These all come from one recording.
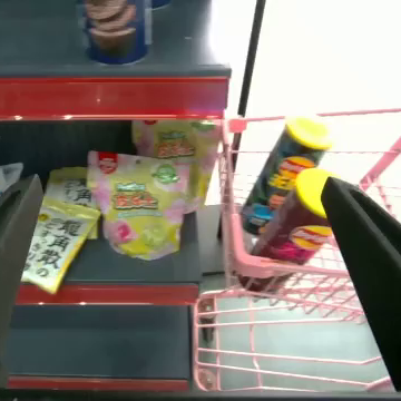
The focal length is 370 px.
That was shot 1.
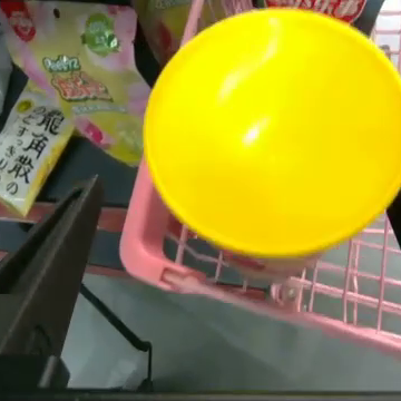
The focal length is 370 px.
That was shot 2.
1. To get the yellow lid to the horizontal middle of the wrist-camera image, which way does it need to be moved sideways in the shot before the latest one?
left
